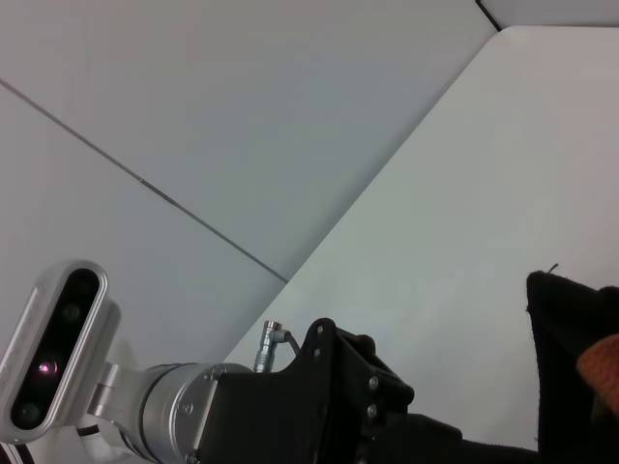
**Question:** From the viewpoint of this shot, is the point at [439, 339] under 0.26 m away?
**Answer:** no

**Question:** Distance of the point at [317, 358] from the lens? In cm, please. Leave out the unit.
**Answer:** 25.2

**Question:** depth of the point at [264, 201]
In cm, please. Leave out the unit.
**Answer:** 69.7

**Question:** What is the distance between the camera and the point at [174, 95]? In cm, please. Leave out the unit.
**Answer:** 61.7

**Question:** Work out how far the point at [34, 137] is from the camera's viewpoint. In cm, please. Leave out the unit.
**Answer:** 58.1

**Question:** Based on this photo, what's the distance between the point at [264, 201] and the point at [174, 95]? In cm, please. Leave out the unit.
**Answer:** 15.9

